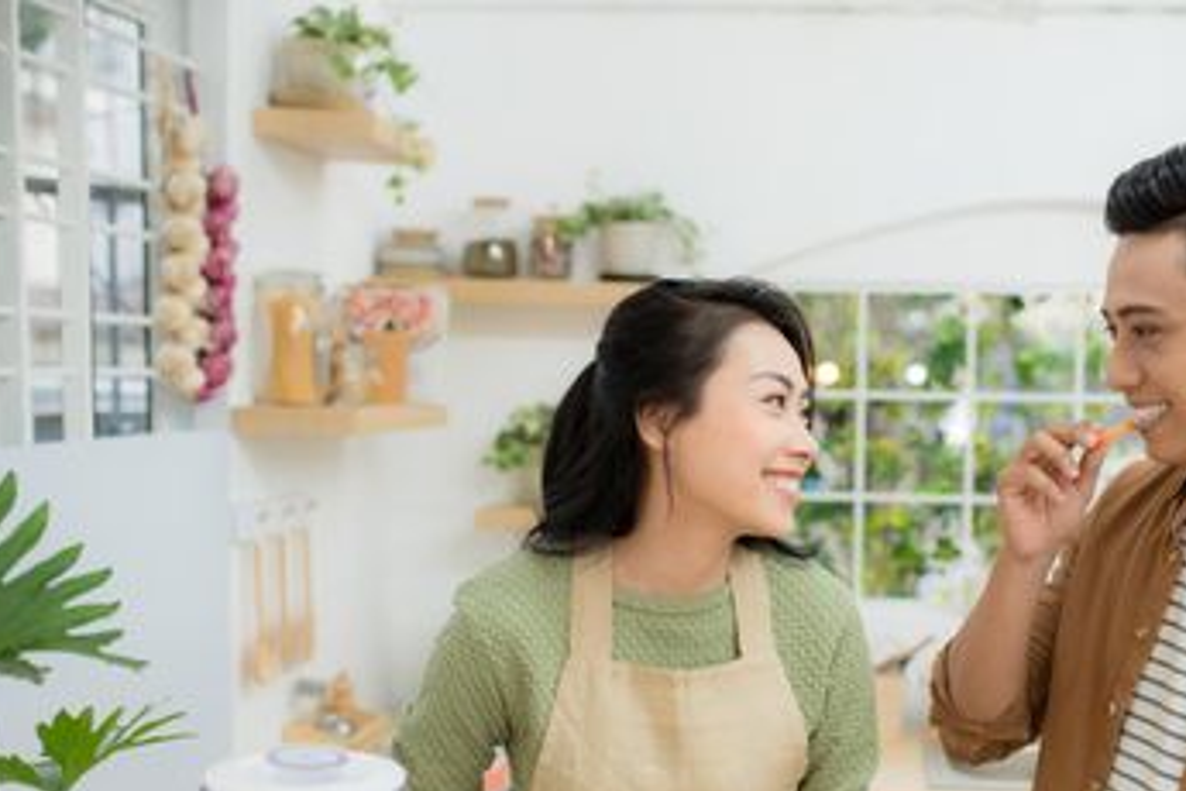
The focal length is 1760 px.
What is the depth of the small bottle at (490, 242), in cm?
369.7
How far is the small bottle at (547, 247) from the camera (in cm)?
368.0
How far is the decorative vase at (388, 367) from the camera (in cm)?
322.3
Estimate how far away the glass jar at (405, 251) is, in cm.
364.9
